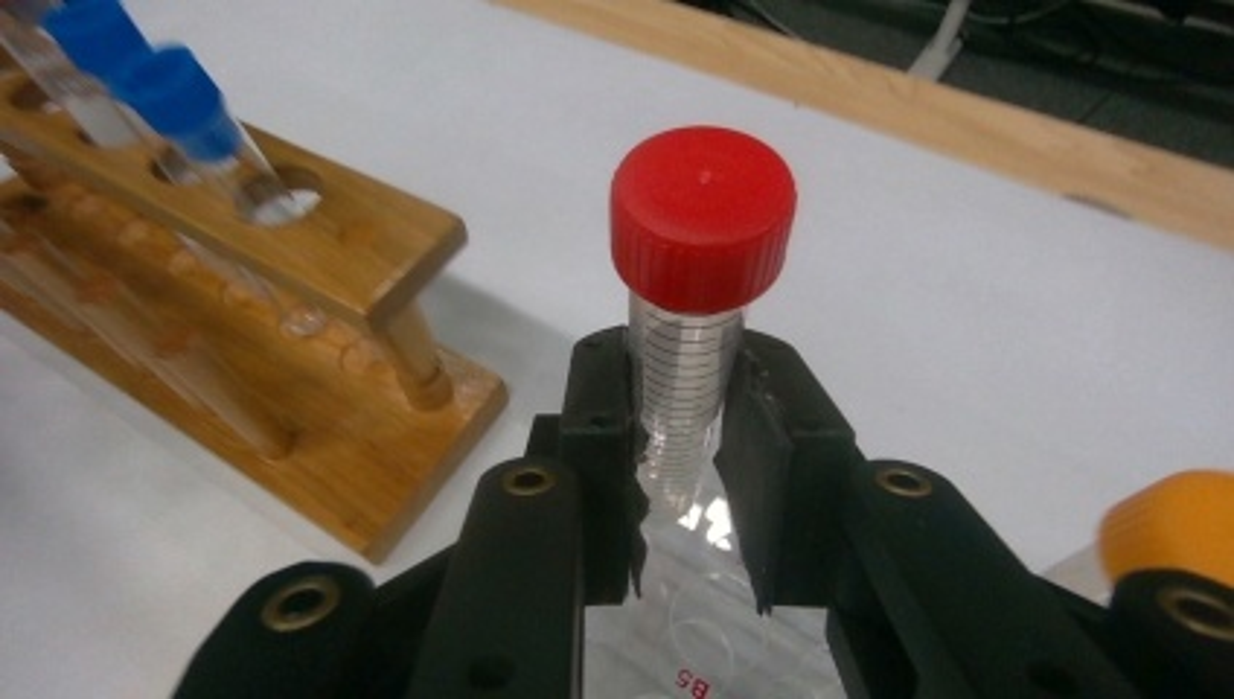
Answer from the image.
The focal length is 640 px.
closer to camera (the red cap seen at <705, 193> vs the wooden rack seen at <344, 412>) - The red cap
